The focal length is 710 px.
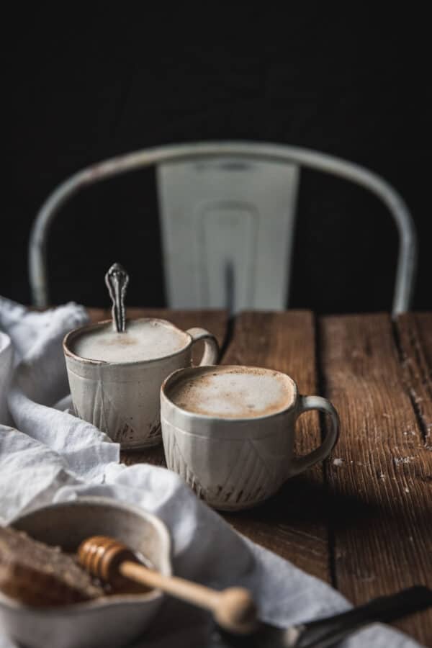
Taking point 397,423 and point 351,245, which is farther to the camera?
point 351,245

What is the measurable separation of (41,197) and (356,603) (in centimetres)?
152

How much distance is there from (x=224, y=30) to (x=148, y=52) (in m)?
0.18

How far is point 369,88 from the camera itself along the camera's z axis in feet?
5.32

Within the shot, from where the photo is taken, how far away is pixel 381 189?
1.36 metres

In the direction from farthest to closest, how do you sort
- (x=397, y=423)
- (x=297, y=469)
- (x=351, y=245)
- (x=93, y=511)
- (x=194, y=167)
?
(x=351, y=245) → (x=194, y=167) → (x=397, y=423) → (x=297, y=469) → (x=93, y=511)

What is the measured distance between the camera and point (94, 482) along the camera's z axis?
0.57 m

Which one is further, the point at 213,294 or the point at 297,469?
the point at 213,294

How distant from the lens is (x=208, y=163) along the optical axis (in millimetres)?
1458

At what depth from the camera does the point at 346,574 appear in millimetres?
484

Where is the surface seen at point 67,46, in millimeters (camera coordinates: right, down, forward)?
(-350, -653, 1673)

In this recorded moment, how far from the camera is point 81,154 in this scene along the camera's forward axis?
174 cm

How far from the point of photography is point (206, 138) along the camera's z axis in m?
1.68

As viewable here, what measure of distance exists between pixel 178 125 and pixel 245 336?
864 millimetres

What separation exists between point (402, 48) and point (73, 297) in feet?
3.23

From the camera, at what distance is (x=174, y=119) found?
1.68 metres

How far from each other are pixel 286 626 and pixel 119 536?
0.12 meters

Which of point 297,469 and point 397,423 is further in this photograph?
point 397,423

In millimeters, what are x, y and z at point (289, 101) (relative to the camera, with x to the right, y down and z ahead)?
(168, -512, 1640)

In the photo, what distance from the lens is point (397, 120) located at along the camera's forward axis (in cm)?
164

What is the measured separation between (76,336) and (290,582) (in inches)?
12.5

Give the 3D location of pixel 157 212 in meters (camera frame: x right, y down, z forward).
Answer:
(-0.14, -0.27, 1.74)

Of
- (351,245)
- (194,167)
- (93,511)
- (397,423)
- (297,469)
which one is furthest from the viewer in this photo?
(351,245)
